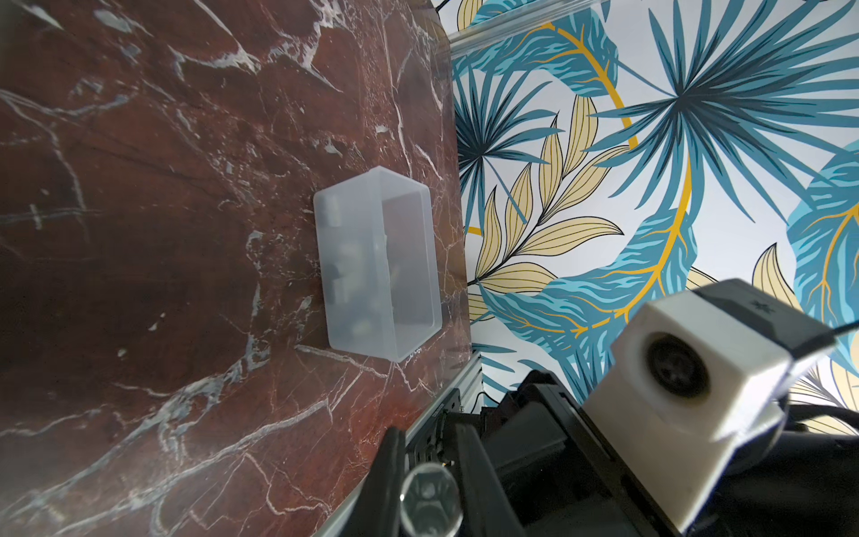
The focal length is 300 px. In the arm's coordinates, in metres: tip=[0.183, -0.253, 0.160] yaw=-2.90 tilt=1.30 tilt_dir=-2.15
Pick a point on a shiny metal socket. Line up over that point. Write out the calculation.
Shiny metal socket: at (429, 500)
Where the gripper would land: (143, 407)
Error right in the picture ≈ -0.028 m (measured in the arm's xy plane; from this camera angle, the point appears right of the landing spot)
Error up in the picture ≈ -0.004 m
Picture right, in the arm's axes = (cos(yaw), sin(yaw)) = (cos(-2.90), sin(-2.90)) = (-0.971, -0.239)
Picture up, in the arm's axes = (-sin(yaw), cos(yaw)) = (0.239, -0.971)
Move = error right * picture right + error up * picture up = -0.028 * (-0.971, -0.239) + (-0.004) * (0.239, -0.971) = (0.026, 0.011) m
New position = tip + move = (0.183, -0.253) + (0.026, 0.011) = (0.209, -0.242) m
Length of the move = sqrt(0.026^2 + 0.011^2) = 0.028 m
Lined up before the move (within 0.02 m)? 0.028 >= 0.02, so no
